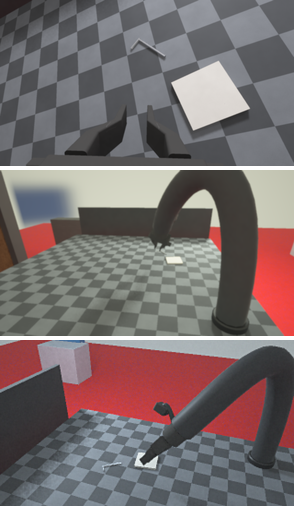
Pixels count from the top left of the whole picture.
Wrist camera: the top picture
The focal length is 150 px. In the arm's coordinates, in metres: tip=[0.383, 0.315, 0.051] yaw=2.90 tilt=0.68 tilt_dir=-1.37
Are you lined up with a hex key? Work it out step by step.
Hex key: pixel (148, 46)
Spot straight below the gripper: (155, 119)
Error right in the picture: about -0.012 m
Error up in the picture: about 0.124 m
Picture right, in the arm's axes = (cos(yaw), sin(yaw)) = (cos(2.90), sin(2.90)) = (-0.971, 0.239)
Picture up, in the arm's axes = (-sin(yaw), cos(yaw)) = (-0.239, -0.971)
Move = error right * picture right + error up * picture up = -0.012 * (-0.971, 0.239) + 0.124 * (-0.239, -0.971) = (-0.018, -0.123) m
Goal = tip + move = (0.383, 0.315) + (-0.018, -0.123) = (0.365, 0.192) m
Length of the move = sqrt((-0.018)^2 + (-0.123)^2) = 0.124 m
Lined up (within 0.02 m)? 0.124 >= 0.02, so no
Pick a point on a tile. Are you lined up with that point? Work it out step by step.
Tile: pixel (208, 95)
Spot straight below the gripper: (155, 119)
Error right in the picture: about 0.077 m
Error up in the picture: about 0.031 m
Picture right, in the arm's axes = (cos(yaw), sin(yaw)) = (cos(2.90), sin(2.90)) = (-0.971, 0.239)
Picture up, in the arm's axes = (-sin(yaw), cos(yaw)) = (-0.239, -0.971)
Move = error right * picture right + error up * picture up = 0.077 * (-0.971, 0.239) + 0.031 * (-0.239, -0.971) = (-0.082, -0.012) m
Goal = tip + move = (0.383, 0.315) + (-0.082, -0.012) = (0.301, 0.303) m
Length of the move = sqrt((-0.082)^2 + (-0.012)^2) = 0.083 m
Lined up (within 0.02 m)? 0.083 >= 0.02, so no
